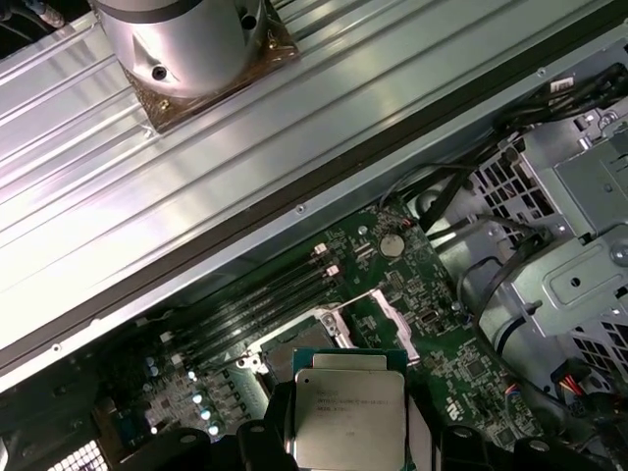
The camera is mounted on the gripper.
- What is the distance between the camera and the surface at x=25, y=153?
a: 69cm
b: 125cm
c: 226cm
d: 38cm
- d
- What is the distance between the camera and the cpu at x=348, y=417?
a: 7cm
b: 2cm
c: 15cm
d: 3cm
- c
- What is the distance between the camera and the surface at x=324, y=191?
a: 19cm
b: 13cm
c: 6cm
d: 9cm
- a
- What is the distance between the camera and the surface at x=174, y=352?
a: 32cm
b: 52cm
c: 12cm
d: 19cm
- a
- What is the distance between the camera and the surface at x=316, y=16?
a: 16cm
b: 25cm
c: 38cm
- c
